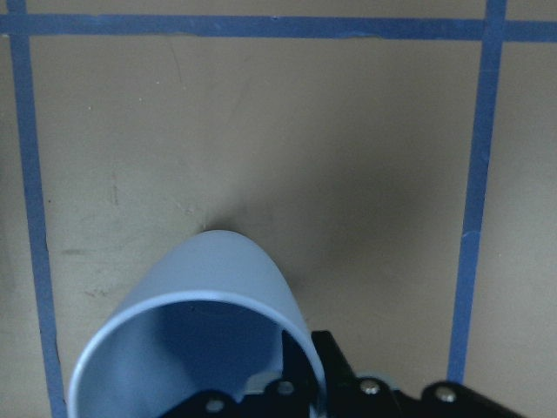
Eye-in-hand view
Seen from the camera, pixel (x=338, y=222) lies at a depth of 8.6 in.
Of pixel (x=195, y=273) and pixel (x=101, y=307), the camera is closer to pixel (x=195, y=273).
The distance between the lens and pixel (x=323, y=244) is 8.7 in.
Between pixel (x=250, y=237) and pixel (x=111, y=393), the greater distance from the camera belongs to pixel (x=250, y=237).
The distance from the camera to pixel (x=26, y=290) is 9.1 in.
